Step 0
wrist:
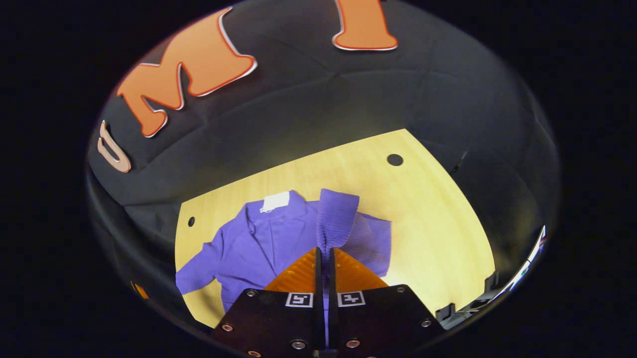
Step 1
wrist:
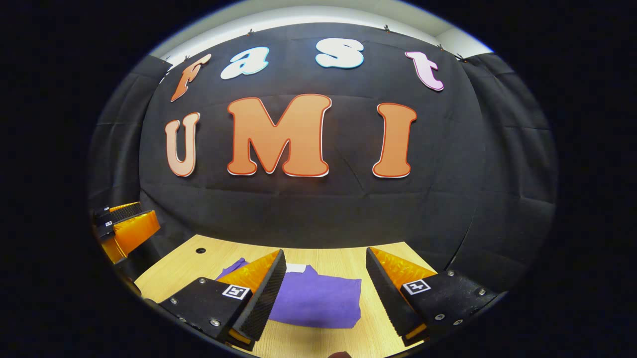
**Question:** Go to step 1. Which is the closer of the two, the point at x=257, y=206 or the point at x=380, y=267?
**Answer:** The closer one is the point at x=380, y=267.

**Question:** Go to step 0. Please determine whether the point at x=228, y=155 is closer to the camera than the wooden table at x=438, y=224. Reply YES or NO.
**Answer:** NO.

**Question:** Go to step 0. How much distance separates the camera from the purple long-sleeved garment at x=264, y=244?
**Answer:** 0.384 m.

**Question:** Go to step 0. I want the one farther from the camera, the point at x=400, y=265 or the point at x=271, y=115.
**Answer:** The point at x=271, y=115 is farther.

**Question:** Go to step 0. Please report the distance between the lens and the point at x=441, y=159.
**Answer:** The point at x=441, y=159 sits about 0.625 m away.

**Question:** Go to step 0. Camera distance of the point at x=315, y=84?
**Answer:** Roughly 0.288 m.

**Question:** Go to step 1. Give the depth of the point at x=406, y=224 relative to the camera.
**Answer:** The depth is 0.623 m.

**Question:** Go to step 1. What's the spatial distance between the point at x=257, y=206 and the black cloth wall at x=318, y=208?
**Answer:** The distance is about 0.227 m.

